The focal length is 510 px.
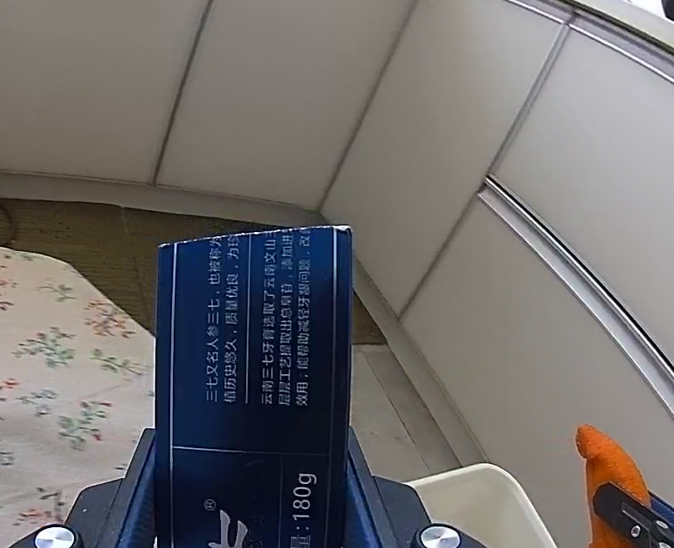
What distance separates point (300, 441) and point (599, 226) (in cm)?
67.9

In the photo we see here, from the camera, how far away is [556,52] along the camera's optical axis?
70.9cm

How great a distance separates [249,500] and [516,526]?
46.7 cm

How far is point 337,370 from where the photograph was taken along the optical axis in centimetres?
10.0

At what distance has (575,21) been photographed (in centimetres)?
67.5

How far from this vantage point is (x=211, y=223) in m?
1.13

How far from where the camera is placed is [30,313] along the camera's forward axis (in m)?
0.38

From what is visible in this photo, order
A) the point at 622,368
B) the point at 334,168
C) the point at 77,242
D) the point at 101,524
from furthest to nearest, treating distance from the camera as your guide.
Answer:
the point at 334,168 → the point at 77,242 → the point at 622,368 → the point at 101,524

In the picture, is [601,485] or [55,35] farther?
[55,35]

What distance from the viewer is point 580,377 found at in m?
0.65

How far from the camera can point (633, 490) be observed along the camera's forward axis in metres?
0.22

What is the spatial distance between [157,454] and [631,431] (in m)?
0.66

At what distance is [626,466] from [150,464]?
0.24 meters

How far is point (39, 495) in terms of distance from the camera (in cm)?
26.2

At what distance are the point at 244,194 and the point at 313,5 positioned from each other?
1.453 ft

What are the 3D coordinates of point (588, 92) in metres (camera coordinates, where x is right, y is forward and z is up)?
(0.382, 0.665, 0.271)

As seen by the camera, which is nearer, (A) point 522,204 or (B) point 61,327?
(B) point 61,327

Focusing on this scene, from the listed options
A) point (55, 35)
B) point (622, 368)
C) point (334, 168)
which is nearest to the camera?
point (622, 368)

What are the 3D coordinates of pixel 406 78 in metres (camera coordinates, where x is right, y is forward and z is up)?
(0.153, 1.000, 0.401)

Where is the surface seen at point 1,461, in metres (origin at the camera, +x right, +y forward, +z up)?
(-0.213, 0.262, -0.120)

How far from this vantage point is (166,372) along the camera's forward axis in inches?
3.94

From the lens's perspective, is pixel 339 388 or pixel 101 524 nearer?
pixel 101 524

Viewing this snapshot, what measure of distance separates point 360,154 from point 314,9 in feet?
1.11
